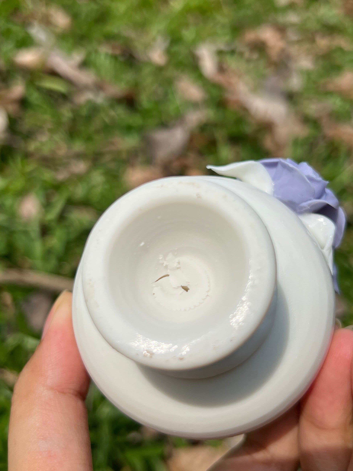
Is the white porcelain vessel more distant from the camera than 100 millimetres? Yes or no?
Yes.
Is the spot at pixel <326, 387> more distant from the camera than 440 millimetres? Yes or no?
No.
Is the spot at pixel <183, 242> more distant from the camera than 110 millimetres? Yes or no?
Yes.
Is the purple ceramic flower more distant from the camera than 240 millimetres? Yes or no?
No.
